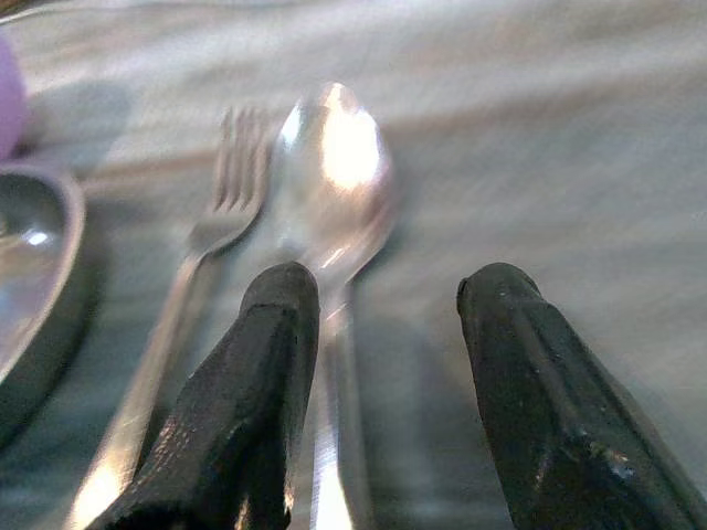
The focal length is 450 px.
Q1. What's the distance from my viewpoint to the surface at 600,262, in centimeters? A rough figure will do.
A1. It's roughly 11 cm from the lens.

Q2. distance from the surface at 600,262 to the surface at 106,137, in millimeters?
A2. I get 219 mm.

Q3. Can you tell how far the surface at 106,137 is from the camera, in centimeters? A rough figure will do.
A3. It's roughly 22 cm from the lens.

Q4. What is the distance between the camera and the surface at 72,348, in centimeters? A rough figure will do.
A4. I'd estimate 13 cm.

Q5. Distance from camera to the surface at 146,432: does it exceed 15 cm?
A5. no

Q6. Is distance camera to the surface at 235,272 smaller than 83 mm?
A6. no

